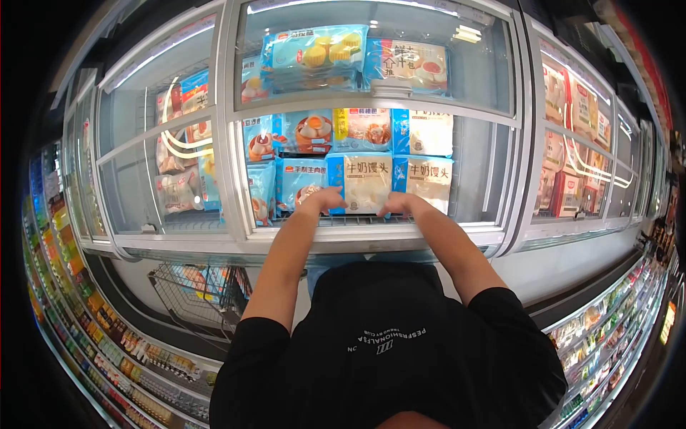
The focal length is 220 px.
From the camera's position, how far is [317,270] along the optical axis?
60.5cm

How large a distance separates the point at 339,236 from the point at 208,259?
0.636m

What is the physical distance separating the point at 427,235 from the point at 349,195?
1.139 feet

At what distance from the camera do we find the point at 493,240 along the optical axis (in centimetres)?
53.5

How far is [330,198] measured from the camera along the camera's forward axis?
1.778 feet

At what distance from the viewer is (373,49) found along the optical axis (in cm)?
54.4

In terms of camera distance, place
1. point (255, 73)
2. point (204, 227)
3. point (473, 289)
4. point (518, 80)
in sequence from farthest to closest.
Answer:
point (204, 227)
point (255, 73)
point (518, 80)
point (473, 289)

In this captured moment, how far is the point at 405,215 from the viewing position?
68.8 centimetres

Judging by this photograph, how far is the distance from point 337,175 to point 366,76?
34.9 cm

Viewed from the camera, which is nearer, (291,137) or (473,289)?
(473,289)

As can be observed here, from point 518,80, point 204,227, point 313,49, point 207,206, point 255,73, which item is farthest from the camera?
point 207,206

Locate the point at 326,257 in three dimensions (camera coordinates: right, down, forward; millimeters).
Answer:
(-100, 107, 657)

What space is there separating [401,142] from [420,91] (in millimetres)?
192

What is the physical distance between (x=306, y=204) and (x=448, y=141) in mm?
524

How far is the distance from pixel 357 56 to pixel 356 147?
325mm

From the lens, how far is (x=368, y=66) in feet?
1.865

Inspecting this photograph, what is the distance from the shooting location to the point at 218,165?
408 millimetres

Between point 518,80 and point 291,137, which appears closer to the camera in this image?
point 518,80

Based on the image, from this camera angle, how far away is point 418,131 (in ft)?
2.205

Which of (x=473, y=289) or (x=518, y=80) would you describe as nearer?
(x=473, y=289)

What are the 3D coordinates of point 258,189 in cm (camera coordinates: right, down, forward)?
(-33.9, -10.9, 67.5)

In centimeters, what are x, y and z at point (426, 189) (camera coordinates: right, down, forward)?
(23.3, -11.5, 73.4)

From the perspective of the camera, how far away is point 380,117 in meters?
0.687
